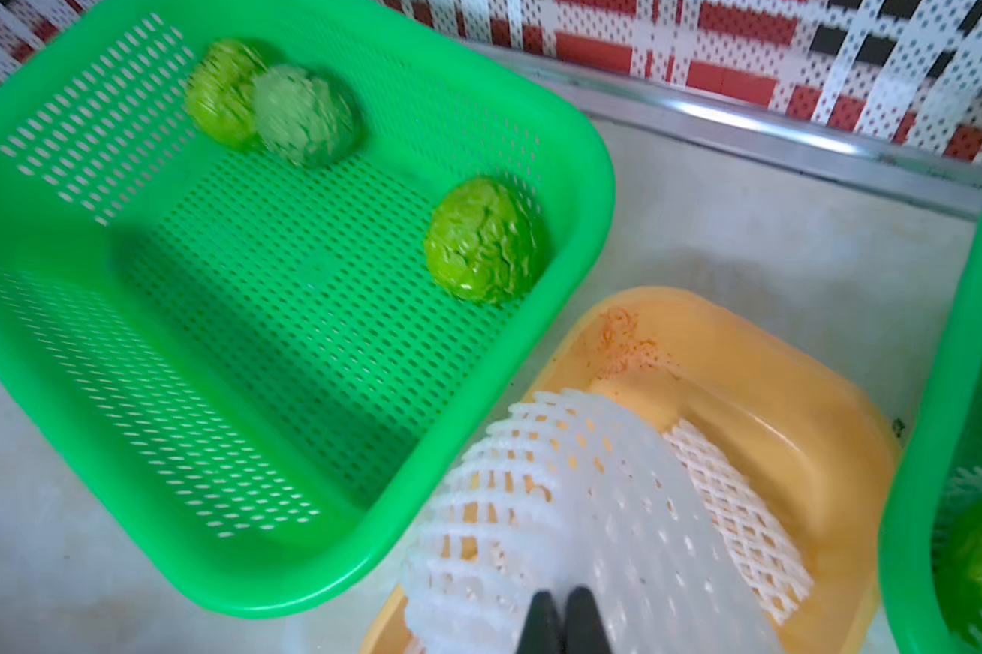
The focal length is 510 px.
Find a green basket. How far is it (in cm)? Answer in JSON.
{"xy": [243, 601], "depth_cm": 19.6}
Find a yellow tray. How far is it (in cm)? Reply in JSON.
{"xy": [761, 358], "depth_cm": 24.7}
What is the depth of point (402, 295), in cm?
33.9
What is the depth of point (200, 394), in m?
0.324
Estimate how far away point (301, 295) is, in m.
0.348
